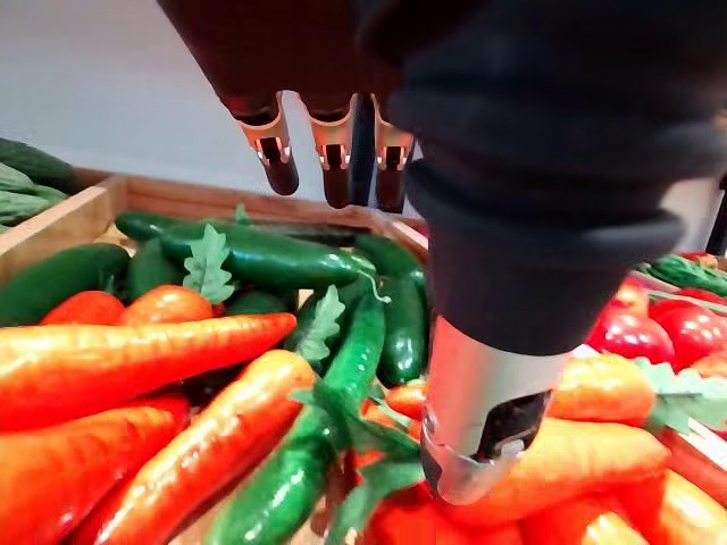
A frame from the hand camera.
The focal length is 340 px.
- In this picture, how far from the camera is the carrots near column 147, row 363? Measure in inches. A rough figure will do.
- 6 in
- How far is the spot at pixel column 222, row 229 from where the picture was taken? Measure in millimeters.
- 273 mm
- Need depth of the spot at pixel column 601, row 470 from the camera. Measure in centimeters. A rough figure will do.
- 12 cm
